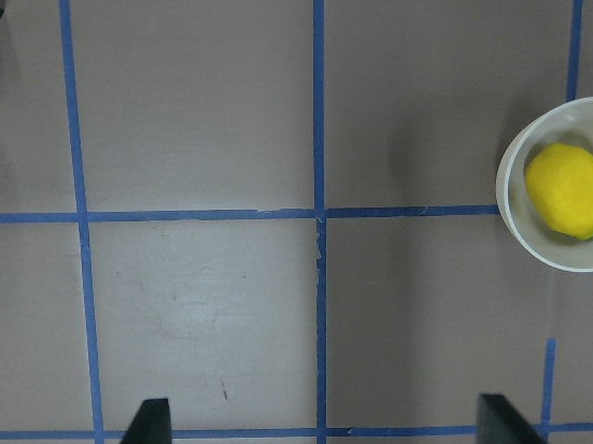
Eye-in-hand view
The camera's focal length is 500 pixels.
Check whether the distance from the camera to point (x=57, y=115) exceeds 1000 mm.
A: No
B: Yes
Answer:
A: No
Report the depth value at point (x=142, y=370).
A: 277 mm
B: 523 mm
C: 147 mm
D: 78 mm
Answer:
B: 523 mm
Taking 800 mm as the threshold, is the bowl at (x=580, y=119) beyond it from the camera?
A: Yes
B: No
Answer:
B: No
How far is point (x=465, y=434) from me, looking through this camera?
A: 3218 mm
B: 1778 mm
C: 542 mm
D: 982 mm
Answer:
C: 542 mm
